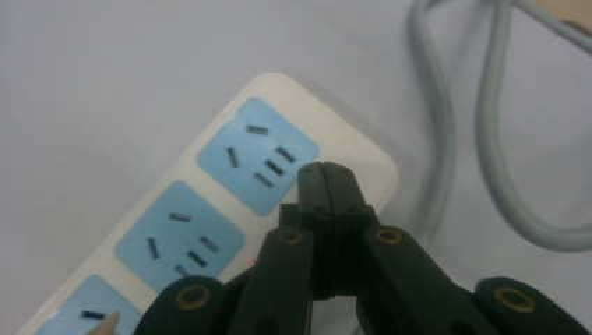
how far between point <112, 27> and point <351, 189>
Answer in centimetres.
14.4 centimetres.
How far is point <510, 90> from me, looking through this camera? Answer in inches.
6.2 inches.
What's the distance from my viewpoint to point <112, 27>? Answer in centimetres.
14.8 centimetres.
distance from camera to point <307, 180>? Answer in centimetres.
9.7 centimetres.
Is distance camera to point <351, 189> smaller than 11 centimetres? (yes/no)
Yes.
